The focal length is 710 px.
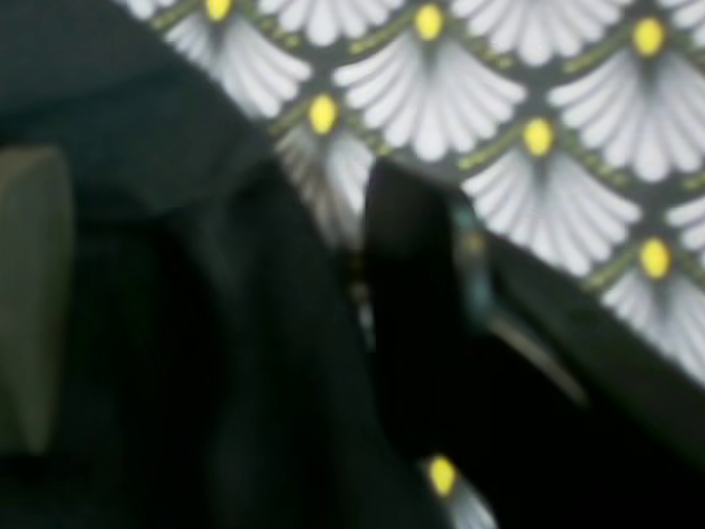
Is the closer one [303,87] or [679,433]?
[679,433]

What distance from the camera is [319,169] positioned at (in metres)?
0.12

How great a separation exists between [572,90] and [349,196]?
0.04 meters

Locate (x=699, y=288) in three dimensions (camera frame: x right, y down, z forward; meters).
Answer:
(0.056, 0.004, 0.132)

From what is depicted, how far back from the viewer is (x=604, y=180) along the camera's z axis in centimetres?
13.2

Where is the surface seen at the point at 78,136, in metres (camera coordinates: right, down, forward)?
(-0.044, -0.021, 0.108)

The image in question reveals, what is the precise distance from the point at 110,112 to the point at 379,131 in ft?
0.15

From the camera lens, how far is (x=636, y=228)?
132 mm

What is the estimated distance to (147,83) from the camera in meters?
0.12

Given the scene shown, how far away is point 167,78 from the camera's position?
0.12 m

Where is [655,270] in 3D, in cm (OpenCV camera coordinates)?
(4.9, 0.1, 13.1)

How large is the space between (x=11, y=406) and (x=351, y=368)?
49mm

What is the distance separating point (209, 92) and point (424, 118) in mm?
37

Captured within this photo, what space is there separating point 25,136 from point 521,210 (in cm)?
8.4

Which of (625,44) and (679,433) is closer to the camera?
(679,433)

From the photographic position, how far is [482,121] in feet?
0.42

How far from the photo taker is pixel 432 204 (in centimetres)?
9.0

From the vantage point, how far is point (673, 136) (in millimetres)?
136

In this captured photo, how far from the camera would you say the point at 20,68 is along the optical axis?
10.9 centimetres

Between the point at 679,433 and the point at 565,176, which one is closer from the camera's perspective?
the point at 679,433

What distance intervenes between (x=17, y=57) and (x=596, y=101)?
100mm
